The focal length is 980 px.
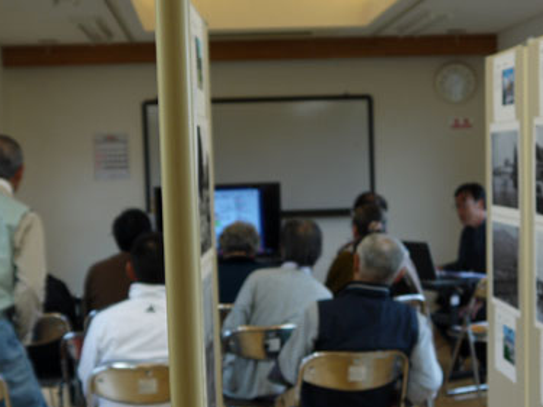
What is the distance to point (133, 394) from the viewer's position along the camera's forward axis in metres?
3.57

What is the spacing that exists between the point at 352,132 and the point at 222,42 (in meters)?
1.37

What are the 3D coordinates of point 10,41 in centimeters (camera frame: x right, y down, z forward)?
(-206, -128, 796)

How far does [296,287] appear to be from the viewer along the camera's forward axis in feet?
14.7

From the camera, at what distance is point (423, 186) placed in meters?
8.75

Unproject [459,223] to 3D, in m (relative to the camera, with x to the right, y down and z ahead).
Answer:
(1.70, 0.18, 8.78)

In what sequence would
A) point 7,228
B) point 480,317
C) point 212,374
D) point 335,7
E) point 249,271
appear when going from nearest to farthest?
point 212,374
point 7,228
point 249,271
point 480,317
point 335,7

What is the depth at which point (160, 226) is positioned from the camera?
7.90m

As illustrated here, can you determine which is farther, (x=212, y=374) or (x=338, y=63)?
(x=338, y=63)

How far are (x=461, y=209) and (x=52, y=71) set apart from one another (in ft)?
12.7

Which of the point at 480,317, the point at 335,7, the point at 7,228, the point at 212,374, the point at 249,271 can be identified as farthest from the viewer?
the point at 335,7

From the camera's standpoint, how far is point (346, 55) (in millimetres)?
8545

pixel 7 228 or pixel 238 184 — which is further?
pixel 238 184

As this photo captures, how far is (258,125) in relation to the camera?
8.61 meters

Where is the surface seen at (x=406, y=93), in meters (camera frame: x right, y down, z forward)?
(1.20, -0.98, 8.72)

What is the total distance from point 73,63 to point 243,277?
12.8 feet

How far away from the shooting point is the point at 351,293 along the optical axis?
3924 mm

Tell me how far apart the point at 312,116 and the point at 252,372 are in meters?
4.48

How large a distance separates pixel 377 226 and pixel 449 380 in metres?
1.32

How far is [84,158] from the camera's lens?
862cm

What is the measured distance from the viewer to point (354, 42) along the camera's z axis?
28.0 feet

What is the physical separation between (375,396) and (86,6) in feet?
11.5

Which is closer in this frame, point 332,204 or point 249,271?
point 249,271
